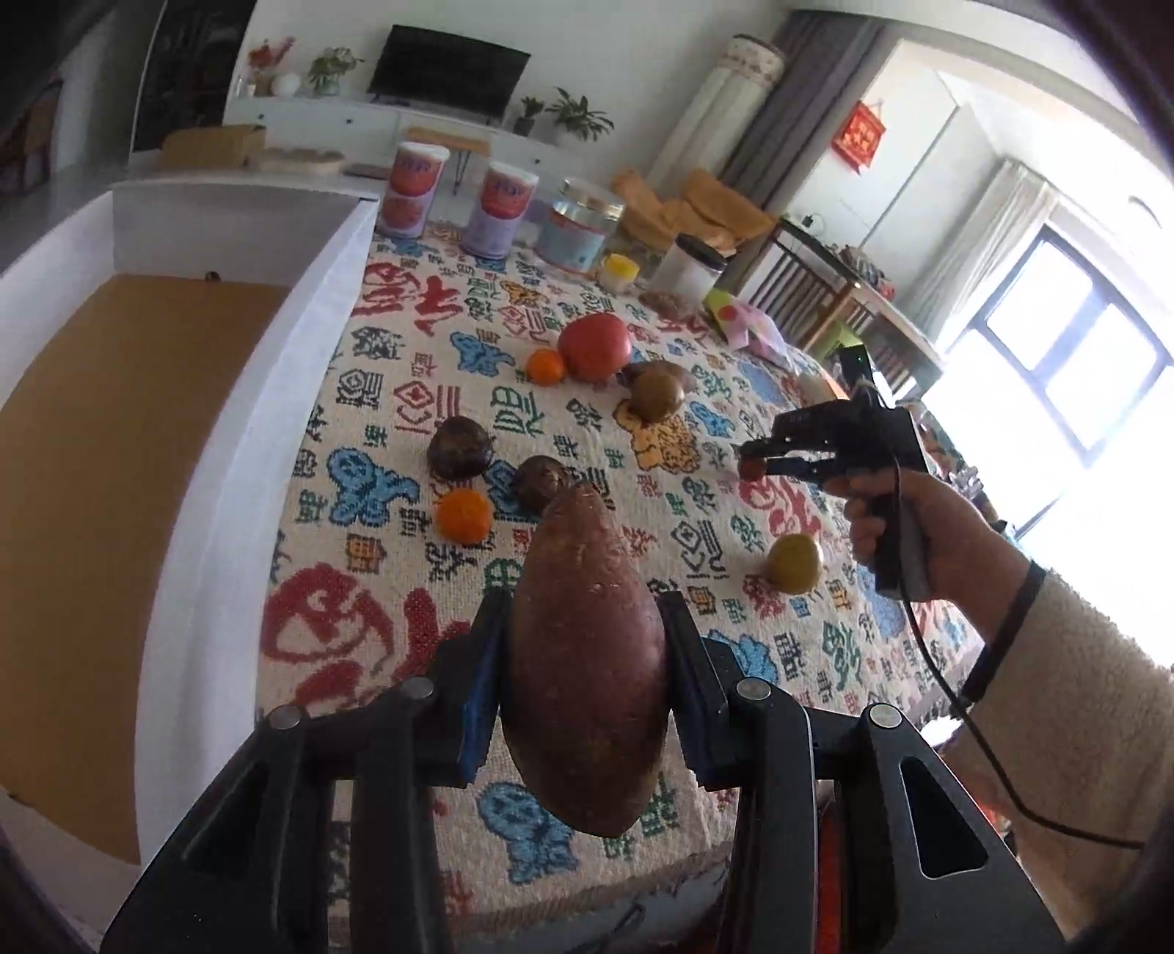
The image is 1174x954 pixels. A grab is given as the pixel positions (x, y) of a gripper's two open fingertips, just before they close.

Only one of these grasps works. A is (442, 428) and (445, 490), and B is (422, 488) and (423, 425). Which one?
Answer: A

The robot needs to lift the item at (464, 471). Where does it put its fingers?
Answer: [[415, 445], [502, 474]]

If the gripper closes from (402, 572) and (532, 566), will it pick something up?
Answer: No

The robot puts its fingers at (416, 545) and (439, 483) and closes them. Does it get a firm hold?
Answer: No

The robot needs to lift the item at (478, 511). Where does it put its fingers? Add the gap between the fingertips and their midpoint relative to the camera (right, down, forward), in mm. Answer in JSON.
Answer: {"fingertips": [[420, 508], [503, 541]], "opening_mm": 54, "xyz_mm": [-71, 23, 264]}

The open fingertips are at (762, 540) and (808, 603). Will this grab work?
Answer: Yes

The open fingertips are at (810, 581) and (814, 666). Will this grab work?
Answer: No

